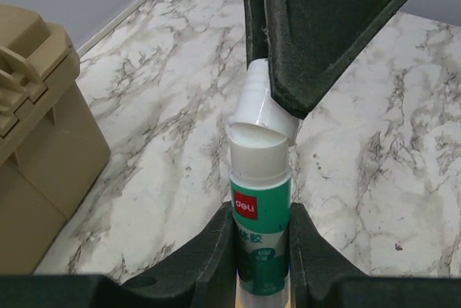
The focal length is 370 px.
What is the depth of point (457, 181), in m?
0.475
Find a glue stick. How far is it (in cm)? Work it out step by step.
Position in the image: (263, 129)
Opposite edges: (231, 187), (290, 187)
Apparent size = 290 - 231 = 59 px
Real size ≈ 1.8 cm
Distance = focal length · real size / apparent size = 370 · 1.8 / 59 = 11.3 cm
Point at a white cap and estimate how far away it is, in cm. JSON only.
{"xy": [256, 110], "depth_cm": 10.5}
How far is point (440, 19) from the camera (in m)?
0.700
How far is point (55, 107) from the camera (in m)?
0.371
